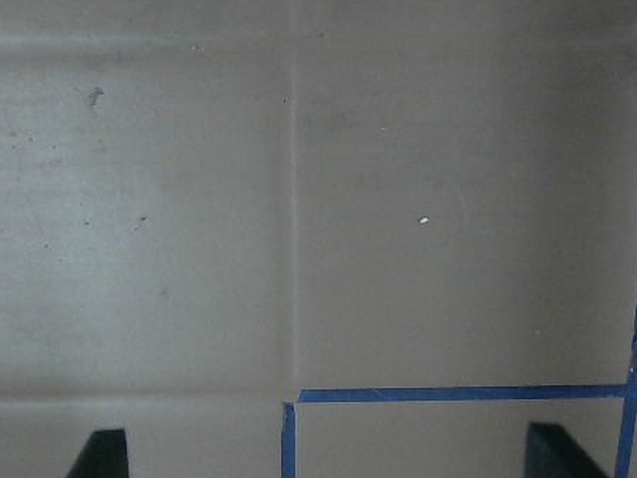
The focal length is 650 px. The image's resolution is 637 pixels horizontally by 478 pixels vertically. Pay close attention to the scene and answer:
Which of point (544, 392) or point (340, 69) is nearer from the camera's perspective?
point (340, 69)

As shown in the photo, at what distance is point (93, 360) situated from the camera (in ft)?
1.415

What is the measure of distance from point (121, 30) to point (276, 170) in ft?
0.410

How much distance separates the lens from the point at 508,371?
45.1 centimetres

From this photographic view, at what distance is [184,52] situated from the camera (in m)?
0.381

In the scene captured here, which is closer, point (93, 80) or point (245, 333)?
point (93, 80)

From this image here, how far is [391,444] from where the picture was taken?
0.462 meters

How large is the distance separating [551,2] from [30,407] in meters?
0.422

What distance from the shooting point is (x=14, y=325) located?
1.380 ft

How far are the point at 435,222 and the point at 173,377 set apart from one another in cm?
20.1

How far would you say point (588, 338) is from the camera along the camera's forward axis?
1.468 feet

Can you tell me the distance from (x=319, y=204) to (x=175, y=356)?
141 mm

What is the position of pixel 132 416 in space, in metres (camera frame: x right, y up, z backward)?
(-0.127, -0.122, -0.445)

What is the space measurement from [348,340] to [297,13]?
21.1 cm

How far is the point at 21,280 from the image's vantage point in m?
0.413

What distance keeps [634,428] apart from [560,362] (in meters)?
0.075

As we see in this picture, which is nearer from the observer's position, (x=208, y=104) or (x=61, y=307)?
(x=208, y=104)

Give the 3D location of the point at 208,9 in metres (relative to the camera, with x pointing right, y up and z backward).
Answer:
(-0.064, 0.135, -0.375)

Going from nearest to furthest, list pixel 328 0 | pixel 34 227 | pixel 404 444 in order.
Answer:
pixel 328 0, pixel 34 227, pixel 404 444

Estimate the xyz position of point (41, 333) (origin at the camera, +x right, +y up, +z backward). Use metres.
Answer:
(-0.183, -0.063, -0.424)

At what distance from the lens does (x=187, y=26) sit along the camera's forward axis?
14.83 inches

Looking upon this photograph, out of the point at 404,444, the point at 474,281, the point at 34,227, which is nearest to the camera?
the point at 34,227

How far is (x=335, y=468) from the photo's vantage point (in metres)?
0.464
